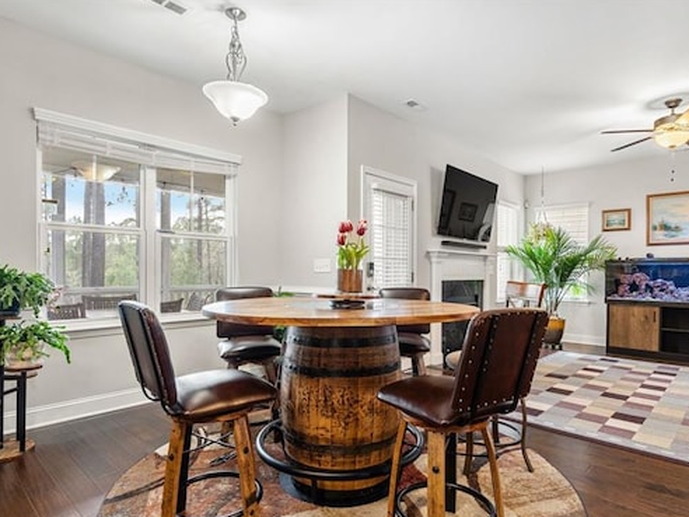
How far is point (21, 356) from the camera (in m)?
2.50
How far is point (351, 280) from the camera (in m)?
2.22
